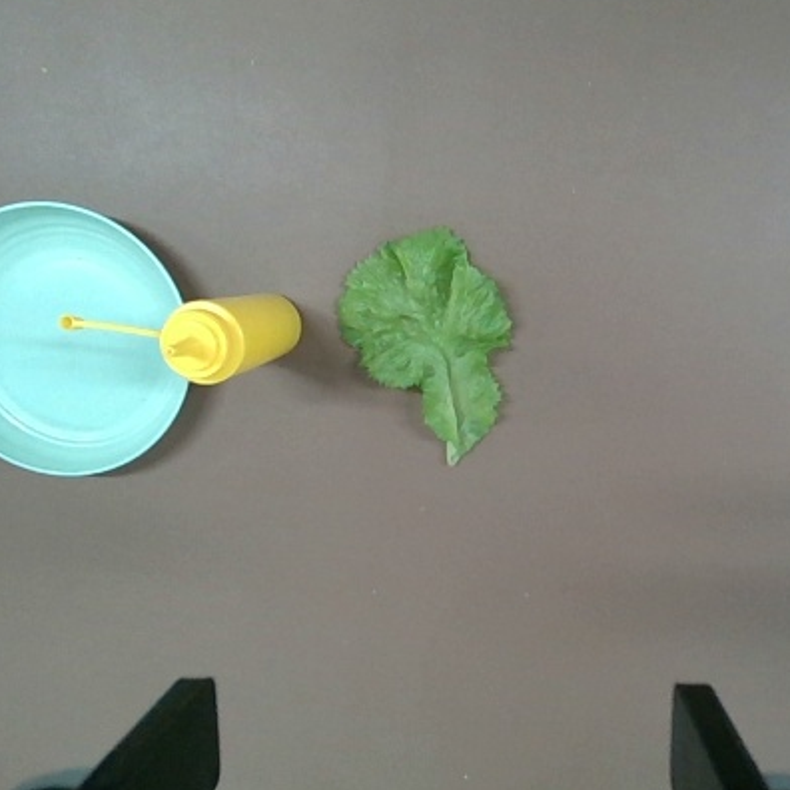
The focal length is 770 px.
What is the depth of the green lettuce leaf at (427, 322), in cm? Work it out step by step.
Real size ≈ 14.5 cm
Edges: (374, 254), (497, 411)
Size in the image = √((497 − 374)² + (411 − 254)²) = 199 px
Distance from the camera = focal length × real size ÷ size in the image = 770 × 14.5 ÷ 199 = 56.1 cm
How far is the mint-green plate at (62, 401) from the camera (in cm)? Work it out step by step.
Real size ≈ 19.8 cm
Edges: (41, 201), (61, 474)
Size in the image = √((61 − 41)² + (474 − 201)²) = 274 px
Distance from the camera = focal length × real size ÷ size in the image = 770 × 19.8 ÷ 274 = 55.6 cm
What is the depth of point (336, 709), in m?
0.633
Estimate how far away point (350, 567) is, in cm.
60.9
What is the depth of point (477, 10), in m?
0.530
